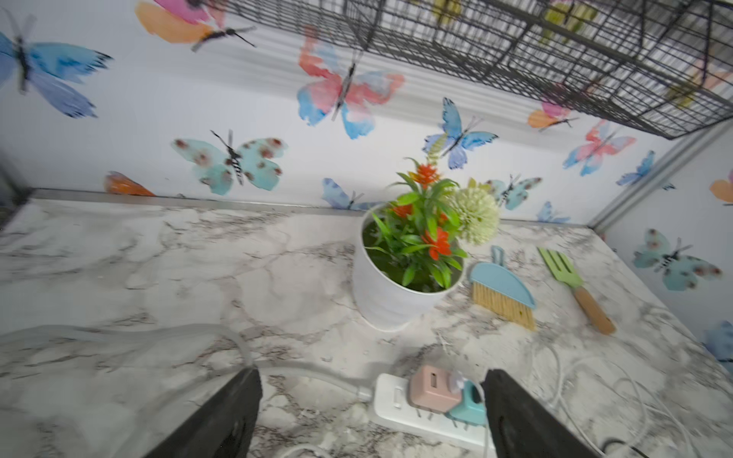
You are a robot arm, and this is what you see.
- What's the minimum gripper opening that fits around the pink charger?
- 50 millimetres
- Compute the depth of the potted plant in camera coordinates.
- 257 millimetres
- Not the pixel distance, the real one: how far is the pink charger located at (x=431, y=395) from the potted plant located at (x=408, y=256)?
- 127 millimetres
